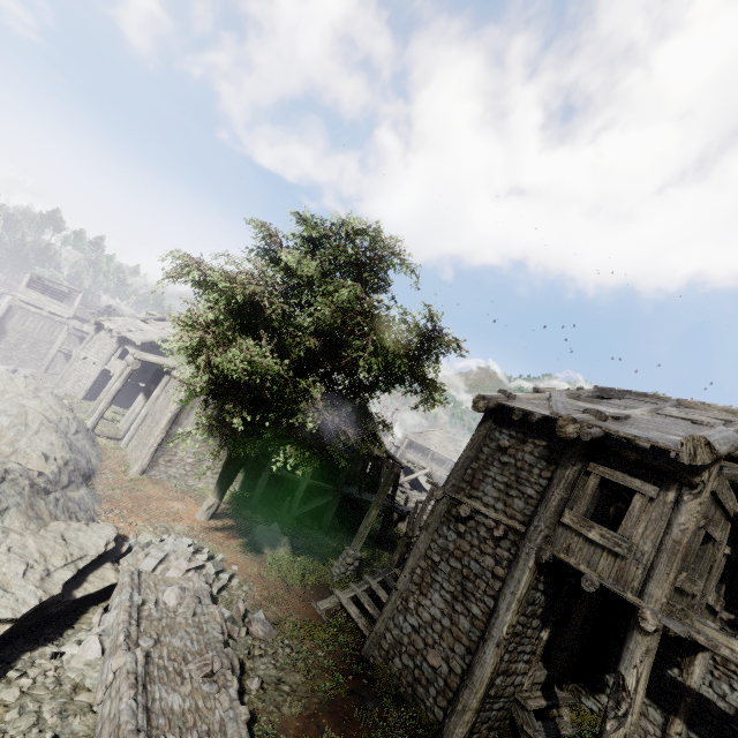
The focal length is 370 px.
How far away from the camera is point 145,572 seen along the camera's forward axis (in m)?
9.29

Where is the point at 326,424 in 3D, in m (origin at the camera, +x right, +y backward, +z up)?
(-1.30, -11.38, -1.73)

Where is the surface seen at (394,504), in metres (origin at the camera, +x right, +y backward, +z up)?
(1.75, -24.88, -9.13)

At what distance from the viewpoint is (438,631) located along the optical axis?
8758mm

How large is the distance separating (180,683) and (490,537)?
695 centimetres

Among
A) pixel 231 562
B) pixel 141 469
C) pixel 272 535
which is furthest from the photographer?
pixel 141 469

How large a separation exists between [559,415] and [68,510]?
1418 cm

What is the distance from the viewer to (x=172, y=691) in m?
6.22

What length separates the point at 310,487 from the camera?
75.7 ft

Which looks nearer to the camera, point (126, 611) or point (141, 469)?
point (126, 611)

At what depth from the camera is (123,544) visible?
10688 millimetres

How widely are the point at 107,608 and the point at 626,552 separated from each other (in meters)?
11.0

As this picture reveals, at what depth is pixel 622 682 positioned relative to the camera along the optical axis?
253 inches

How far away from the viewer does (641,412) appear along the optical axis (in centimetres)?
1008

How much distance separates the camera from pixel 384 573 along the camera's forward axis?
12703 mm

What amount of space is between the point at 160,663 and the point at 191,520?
350 inches

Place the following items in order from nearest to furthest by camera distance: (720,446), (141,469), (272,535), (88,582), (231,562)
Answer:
(720,446), (88,582), (231,562), (272,535), (141,469)

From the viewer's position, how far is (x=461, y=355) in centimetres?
1435

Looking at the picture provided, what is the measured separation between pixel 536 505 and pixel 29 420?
1859 centimetres

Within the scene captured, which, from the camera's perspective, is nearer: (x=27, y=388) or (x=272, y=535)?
(x=272, y=535)

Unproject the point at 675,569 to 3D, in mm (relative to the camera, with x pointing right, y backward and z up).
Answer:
(5578, -6723, -3645)

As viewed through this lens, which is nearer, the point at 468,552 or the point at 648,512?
the point at 648,512

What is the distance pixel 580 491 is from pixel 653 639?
276 centimetres
